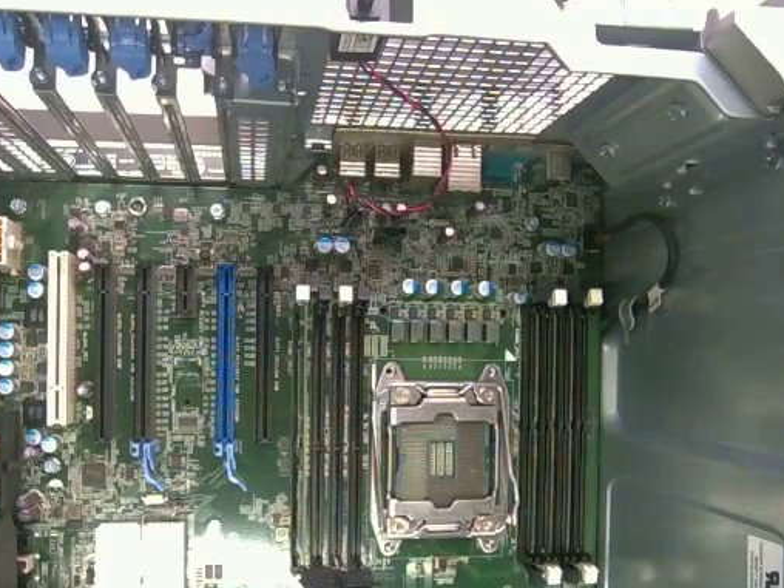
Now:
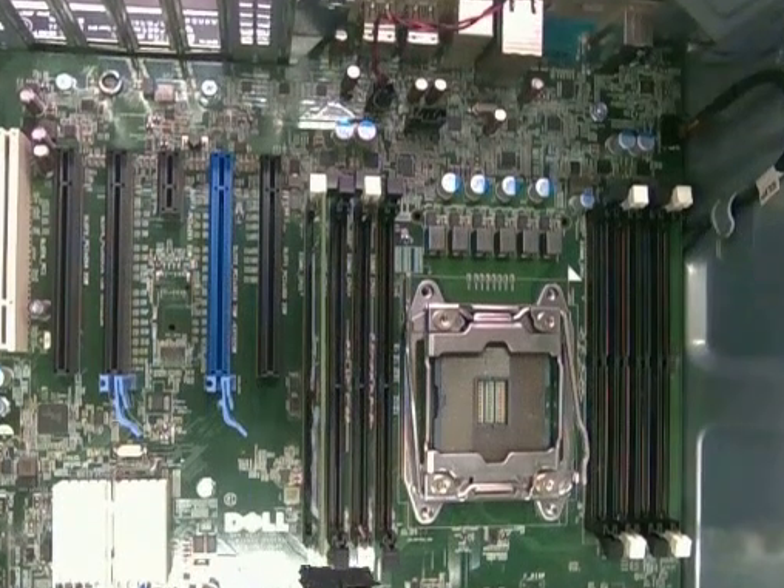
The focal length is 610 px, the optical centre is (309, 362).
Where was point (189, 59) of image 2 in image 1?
[200, 185]
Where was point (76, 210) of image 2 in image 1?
[111, 311]
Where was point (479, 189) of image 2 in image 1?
[432, 290]
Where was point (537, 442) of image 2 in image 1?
[478, 491]
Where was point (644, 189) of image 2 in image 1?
[563, 292]
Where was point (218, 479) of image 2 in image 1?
[224, 521]
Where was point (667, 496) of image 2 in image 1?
[583, 534]
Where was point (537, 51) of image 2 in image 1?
[476, 188]
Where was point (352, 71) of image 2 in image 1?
[330, 199]
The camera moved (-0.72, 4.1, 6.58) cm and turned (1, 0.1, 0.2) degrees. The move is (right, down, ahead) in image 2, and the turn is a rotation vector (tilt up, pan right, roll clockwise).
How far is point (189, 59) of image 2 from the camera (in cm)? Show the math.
Same point in image 1: (200, 185)
Lens distortion: small
Without the rotation = (200, 185) rotated by (-1, -0.1, -0.2) degrees = (199, 197)
Disparity in y = 197 - 59 = 138 px
Pixels from centre = 197 - 362 = -165 px
Depth = (focal length * move down - pixels from centre * move ahead) / disparity = (610 * 4.1 - (-165) * 6.58) / 138 = (2501 - (-1085.7)) / 138 = 3586.7 / 138 = 26.0 cm
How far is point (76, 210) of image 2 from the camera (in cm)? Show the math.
Same point in image 1: (111, 311)
Lens distortion: small
Without the rotation = (111, 311) rotated by (-1, -0.1, -0.2) degrees = (110, 322)
Disparity in y = 322 - 210 = 112 px
Pixels from centre = 322 - 362 = -40 px
Depth = (focal length * move down - pixels from centre * move ahead) / disparity = (610 * 4.1 - (-40) * 6.58) / 112 = (2501 - (-263.2)) / 112 = 2764.2 / 112 = 24.7 cm
